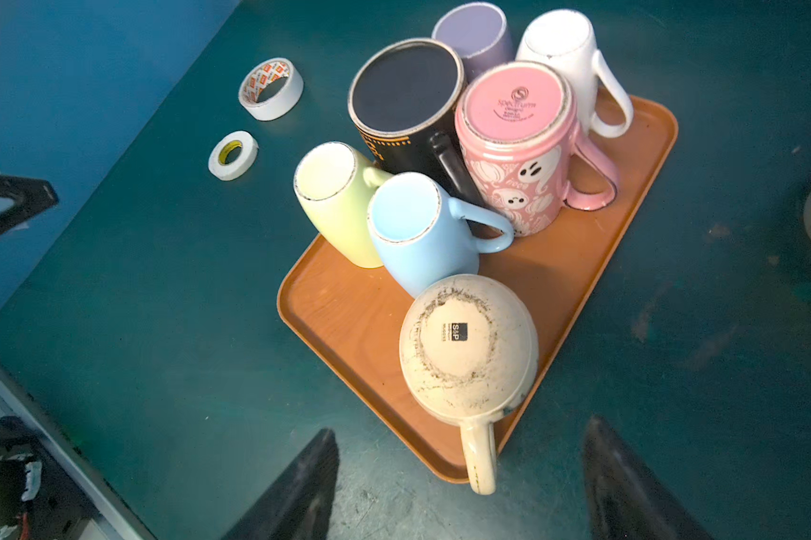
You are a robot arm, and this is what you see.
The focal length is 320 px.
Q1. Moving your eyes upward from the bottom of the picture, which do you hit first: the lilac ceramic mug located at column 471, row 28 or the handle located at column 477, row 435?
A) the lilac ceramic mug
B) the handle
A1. B

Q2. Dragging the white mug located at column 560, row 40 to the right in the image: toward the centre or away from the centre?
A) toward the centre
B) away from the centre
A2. B

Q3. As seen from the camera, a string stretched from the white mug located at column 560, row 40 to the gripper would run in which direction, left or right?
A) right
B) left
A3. B

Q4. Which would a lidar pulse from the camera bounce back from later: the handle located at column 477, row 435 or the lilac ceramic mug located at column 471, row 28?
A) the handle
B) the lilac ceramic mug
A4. B

